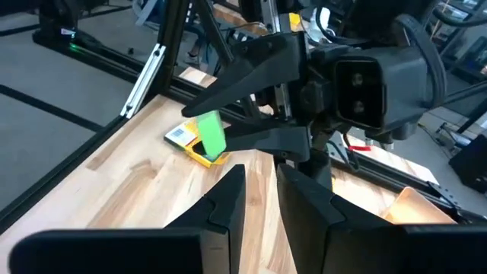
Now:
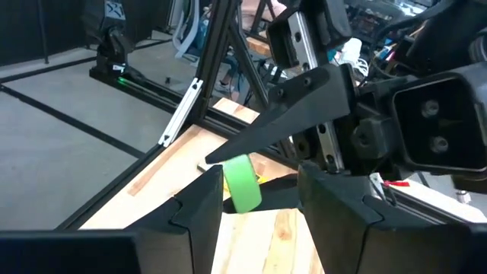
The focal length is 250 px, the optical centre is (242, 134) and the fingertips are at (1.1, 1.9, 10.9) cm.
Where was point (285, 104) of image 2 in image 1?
[249, 62]
